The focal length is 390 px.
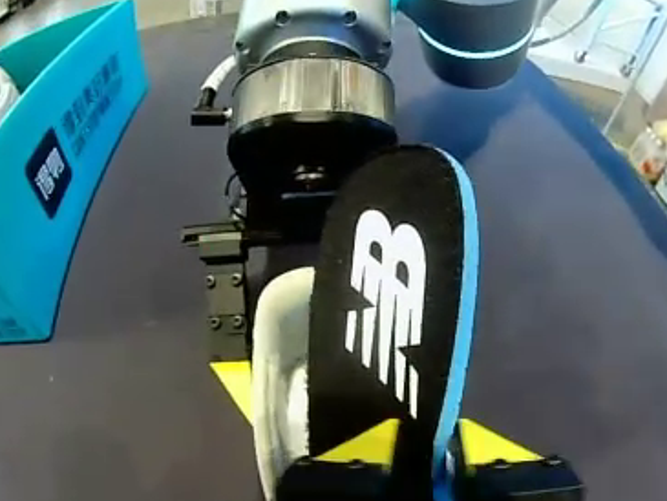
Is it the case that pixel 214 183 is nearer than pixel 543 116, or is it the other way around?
pixel 214 183

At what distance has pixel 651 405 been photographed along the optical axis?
0.206 m

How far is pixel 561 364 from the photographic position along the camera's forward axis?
0.767 feet

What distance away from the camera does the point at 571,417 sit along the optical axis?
208mm

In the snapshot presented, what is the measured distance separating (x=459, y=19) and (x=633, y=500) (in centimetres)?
36.1

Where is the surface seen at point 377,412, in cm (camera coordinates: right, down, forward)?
(1.2, 5.0, 11.2)

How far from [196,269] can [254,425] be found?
0.546 feet

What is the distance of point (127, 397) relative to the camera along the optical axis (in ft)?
0.724

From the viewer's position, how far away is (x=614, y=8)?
6.617ft

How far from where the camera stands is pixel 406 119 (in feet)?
1.353

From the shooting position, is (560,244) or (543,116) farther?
(543,116)

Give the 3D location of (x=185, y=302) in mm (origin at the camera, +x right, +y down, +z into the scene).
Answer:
(-109, 35, 265)

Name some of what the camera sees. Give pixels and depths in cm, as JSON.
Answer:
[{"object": "insole", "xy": [393, 302], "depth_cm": 11.2}]

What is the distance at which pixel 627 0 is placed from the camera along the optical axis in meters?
1.921

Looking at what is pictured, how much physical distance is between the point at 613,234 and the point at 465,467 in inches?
13.79

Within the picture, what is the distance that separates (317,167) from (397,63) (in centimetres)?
44.4

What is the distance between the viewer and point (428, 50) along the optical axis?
28.9 centimetres
